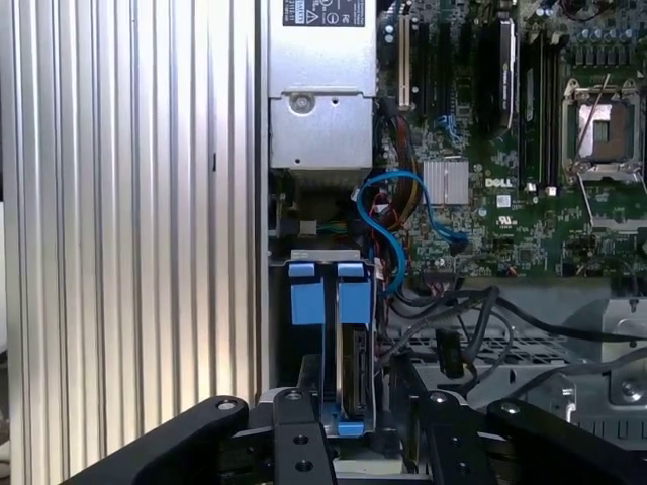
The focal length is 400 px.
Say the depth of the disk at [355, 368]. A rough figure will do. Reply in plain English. The distance between the lens and the disk at [355, 368] is 263 millimeters.
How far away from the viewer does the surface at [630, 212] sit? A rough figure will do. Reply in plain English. The range from the camera to the surface at [630, 212] is 394 millimeters.
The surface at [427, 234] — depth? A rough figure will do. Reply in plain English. Along the camera's viewing axis, the surface at [427, 234] is 389 millimeters out.
